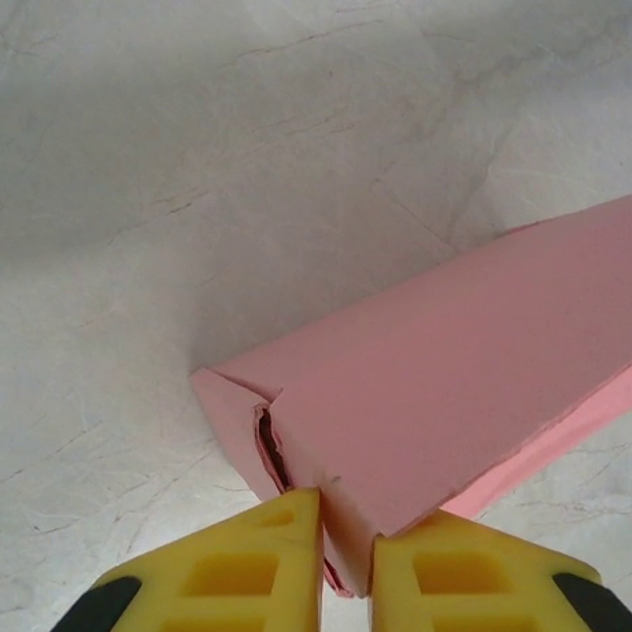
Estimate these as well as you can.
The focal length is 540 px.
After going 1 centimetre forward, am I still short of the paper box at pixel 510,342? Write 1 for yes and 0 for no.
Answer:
1
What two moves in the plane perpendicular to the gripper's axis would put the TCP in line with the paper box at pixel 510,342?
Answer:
Right 33 millimetres, up 21 millimetres.
